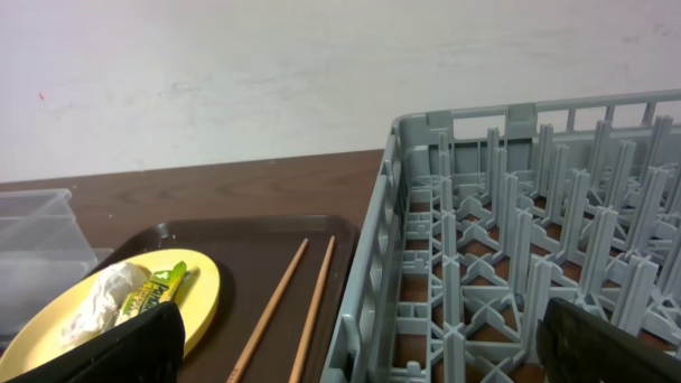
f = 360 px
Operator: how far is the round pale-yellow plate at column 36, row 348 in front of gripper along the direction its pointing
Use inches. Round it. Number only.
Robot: 7
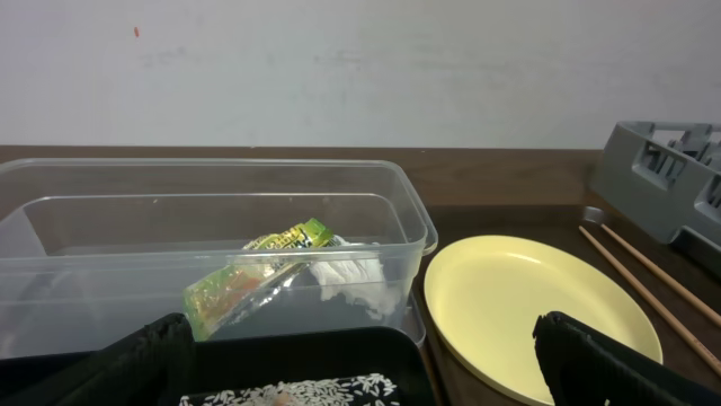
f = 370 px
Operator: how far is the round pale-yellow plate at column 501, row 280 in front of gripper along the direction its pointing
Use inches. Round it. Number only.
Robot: 8
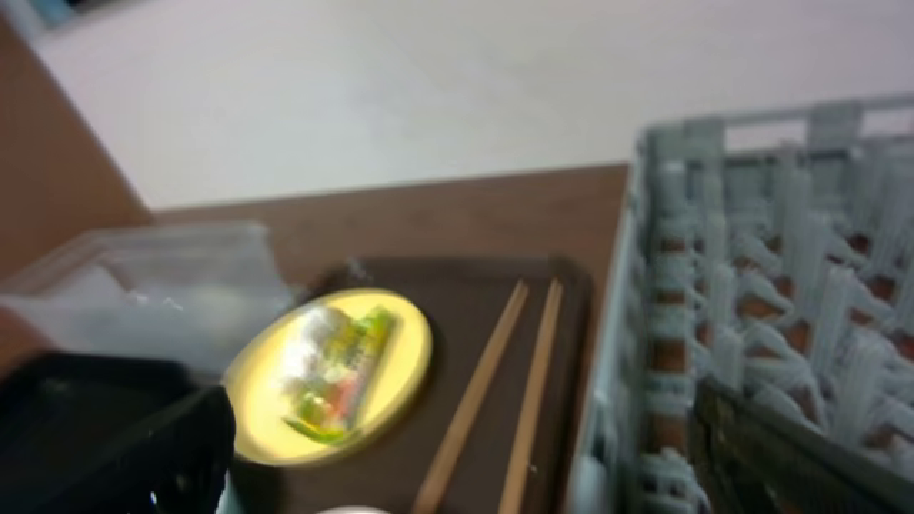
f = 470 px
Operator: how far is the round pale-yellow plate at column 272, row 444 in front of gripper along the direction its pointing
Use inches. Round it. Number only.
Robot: 8
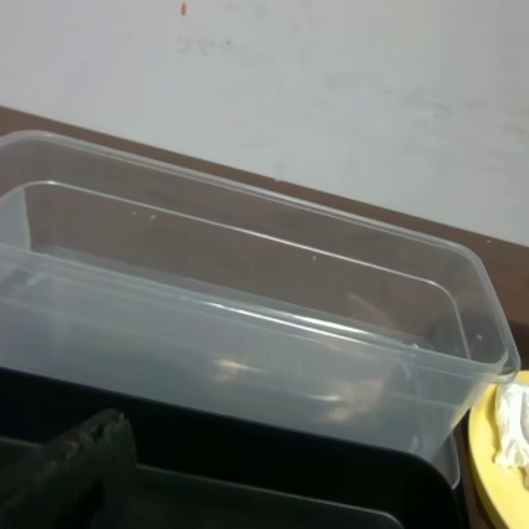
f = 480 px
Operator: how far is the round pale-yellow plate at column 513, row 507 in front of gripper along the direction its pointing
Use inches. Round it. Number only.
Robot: 5
